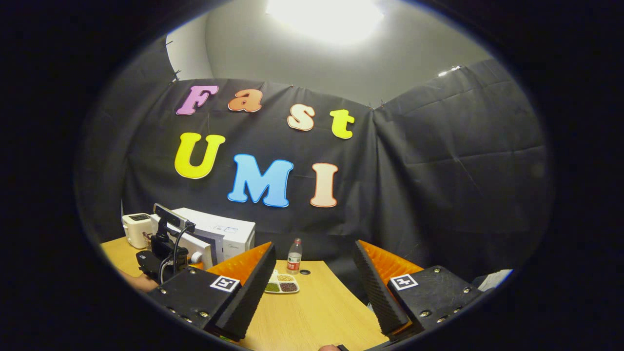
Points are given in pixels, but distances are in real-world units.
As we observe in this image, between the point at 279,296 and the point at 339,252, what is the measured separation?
1.821 feet

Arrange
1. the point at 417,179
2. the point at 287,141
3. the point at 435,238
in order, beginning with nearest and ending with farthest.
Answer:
the point at 435,238 → the point at 417,179 → the point at 287,141

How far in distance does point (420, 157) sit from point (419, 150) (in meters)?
0.047

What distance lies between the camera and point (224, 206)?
2.436ft

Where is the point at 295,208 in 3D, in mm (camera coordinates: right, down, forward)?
(-107, 193, 864)

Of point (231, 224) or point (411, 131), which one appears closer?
point (231, 224)

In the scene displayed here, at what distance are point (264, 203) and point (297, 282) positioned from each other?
0.491 meters

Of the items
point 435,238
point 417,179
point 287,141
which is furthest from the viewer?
point 287,141

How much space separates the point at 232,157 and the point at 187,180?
1.059ft

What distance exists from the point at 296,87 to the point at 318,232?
1.171 metres

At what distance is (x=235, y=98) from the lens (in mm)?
841

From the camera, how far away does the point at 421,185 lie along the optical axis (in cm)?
69.4

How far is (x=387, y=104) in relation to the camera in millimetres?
983

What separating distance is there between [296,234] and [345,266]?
16.40 inches

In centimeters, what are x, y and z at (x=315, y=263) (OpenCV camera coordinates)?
(0.8, 53.5, 76.3)

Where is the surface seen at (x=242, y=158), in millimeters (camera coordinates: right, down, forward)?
(-408, -128, 816)

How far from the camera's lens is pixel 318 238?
866mm

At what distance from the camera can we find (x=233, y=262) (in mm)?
96

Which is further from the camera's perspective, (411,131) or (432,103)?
(411,131)

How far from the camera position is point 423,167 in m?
0.694

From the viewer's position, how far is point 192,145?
28.22 inches

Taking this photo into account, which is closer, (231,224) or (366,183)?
(231,224)

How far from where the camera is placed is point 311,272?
0.644m
